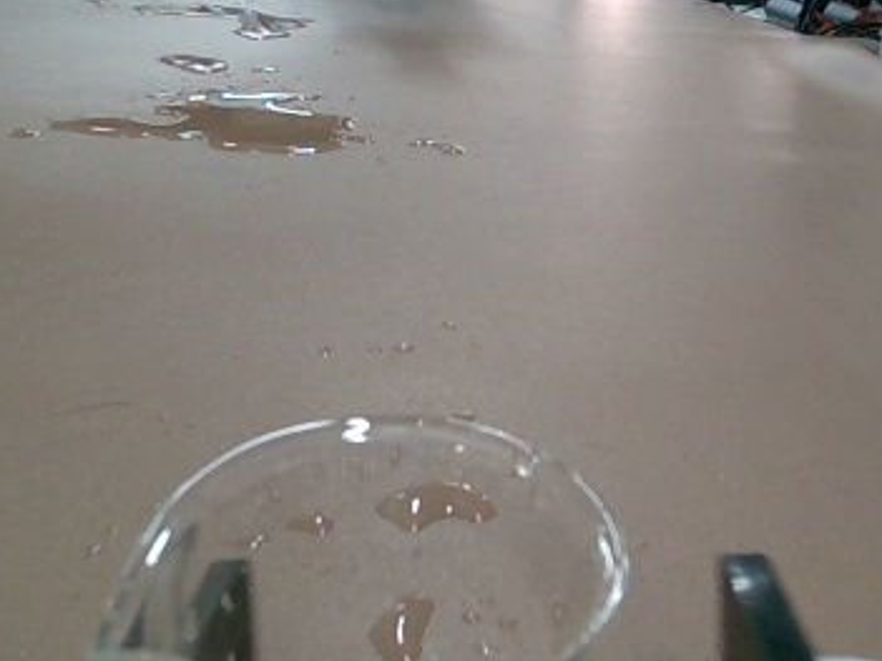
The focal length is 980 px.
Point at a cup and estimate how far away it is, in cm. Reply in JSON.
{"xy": [355, 622], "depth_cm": 17.4}
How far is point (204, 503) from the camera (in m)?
0.205
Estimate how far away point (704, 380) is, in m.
0.276
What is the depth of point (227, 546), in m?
0.192
